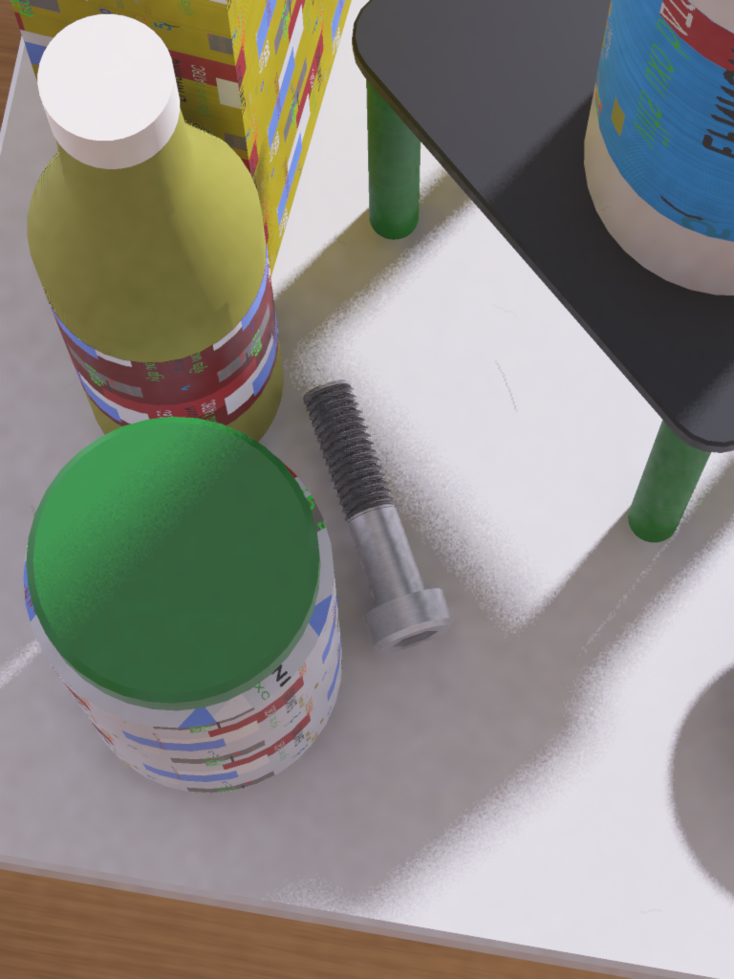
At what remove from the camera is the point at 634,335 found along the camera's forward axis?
0.668 metres

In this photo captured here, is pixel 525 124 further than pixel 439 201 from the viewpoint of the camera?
No

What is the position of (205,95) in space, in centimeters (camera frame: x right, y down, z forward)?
(-4.1, -10.0, 66.2)

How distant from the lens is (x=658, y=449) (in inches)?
27.56

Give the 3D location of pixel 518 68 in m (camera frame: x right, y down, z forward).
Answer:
(0.040, -0.111, 0.686)

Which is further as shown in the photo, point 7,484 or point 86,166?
point 7,484

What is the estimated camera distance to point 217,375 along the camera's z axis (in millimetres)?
705

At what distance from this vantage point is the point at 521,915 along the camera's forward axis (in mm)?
757

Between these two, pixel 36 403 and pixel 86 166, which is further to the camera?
pixel 36 403

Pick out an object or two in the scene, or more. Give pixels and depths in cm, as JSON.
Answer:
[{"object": "bolt", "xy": [375, 525], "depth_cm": 76.5}, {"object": "jar", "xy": [187, 602], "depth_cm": 63.2}]

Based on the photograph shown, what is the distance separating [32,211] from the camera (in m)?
0.659

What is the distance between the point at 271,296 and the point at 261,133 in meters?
0.045

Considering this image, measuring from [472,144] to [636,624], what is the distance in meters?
0.171

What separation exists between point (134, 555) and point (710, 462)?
0.225 metres

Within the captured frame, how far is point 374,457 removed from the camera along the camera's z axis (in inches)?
30.47

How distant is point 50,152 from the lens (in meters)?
0.817

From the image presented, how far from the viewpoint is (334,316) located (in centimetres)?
80.3

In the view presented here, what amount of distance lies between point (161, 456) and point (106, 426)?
0.441 ft
